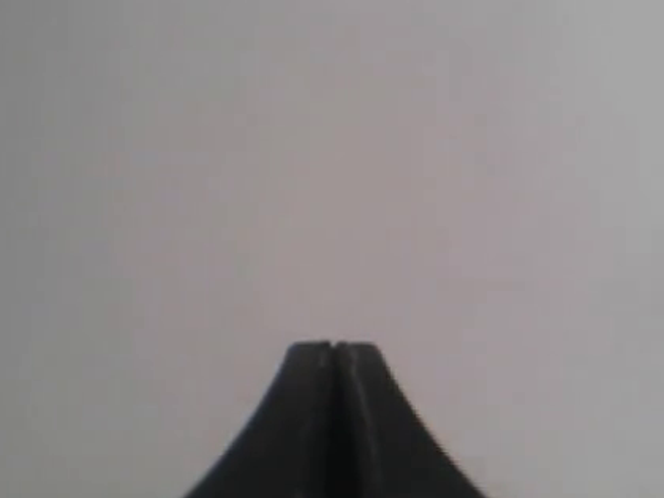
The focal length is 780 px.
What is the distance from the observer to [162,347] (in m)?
0.699

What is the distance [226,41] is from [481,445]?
16.82 inches

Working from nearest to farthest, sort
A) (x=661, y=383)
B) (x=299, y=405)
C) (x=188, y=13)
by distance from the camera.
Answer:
(x=299, y=405)
(x=188, y=13)
(x=661, y=383)

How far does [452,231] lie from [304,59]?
204mm

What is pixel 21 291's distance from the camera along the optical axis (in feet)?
2.258

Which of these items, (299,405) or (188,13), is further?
(188,13)

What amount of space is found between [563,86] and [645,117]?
7.9cm

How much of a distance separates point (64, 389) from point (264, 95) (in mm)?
314

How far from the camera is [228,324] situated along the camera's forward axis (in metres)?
0.700

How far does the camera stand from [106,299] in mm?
692

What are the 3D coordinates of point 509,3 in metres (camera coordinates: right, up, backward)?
(0.159, 0.219, -0.684)

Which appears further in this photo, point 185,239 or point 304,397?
point 185,239

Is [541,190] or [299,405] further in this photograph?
[541,190]

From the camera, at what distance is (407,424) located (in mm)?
92

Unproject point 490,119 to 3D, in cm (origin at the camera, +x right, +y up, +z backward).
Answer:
(14.3, 11.6, -69.2)

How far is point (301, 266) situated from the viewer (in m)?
0.697

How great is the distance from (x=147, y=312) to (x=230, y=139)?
16.9 cm

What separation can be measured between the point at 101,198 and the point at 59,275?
0.077m

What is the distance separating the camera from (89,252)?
68.7 cm

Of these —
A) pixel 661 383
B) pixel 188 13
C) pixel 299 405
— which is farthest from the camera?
pixel 661 383

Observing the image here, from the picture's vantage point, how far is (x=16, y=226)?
682 millimetres

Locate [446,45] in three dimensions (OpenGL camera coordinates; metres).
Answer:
(0.103, 0.182, -0.685)

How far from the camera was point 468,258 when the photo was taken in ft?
2.306
